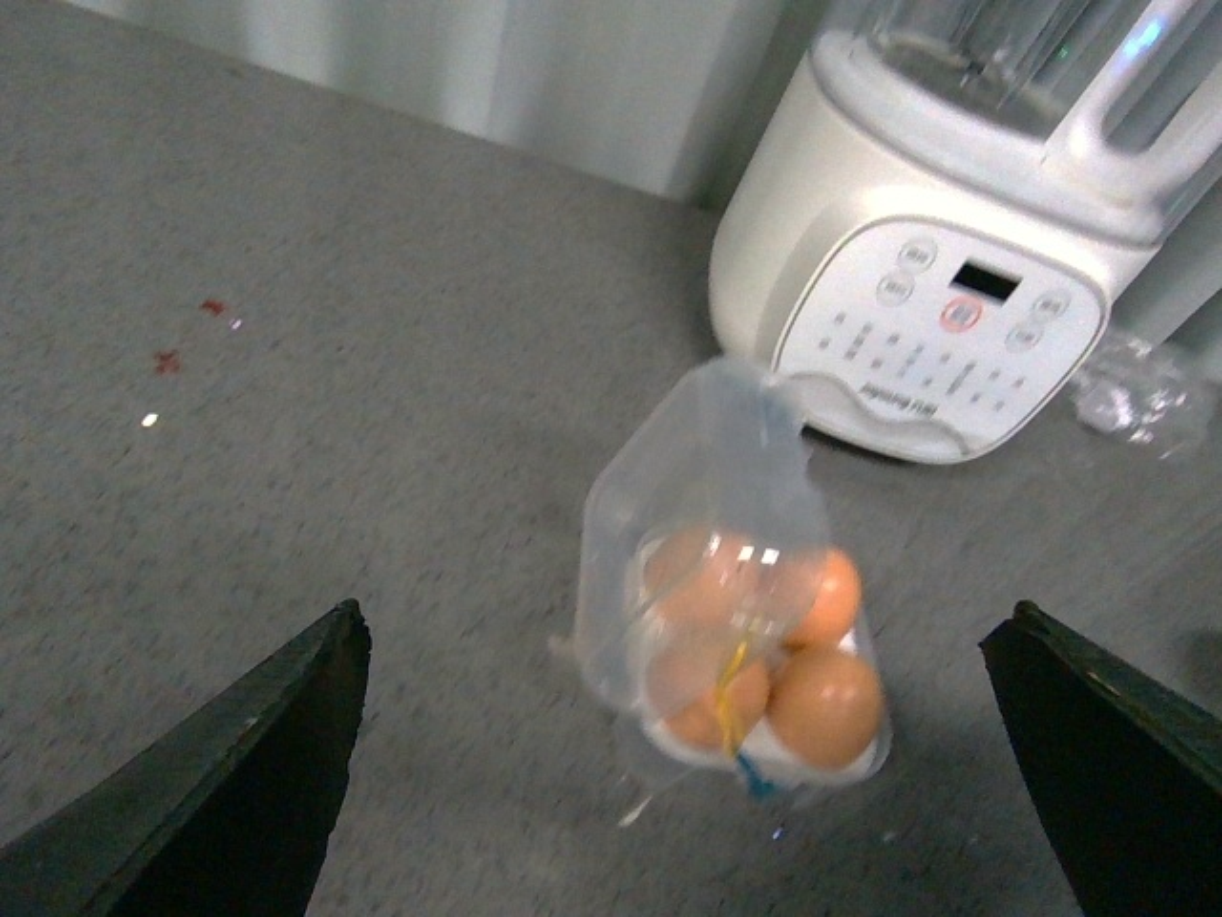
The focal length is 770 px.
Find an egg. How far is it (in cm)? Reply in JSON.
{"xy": [825, 705], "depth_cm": 25.4}
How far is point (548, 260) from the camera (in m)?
0.510
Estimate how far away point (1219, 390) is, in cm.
63.8
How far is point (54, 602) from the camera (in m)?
0.260
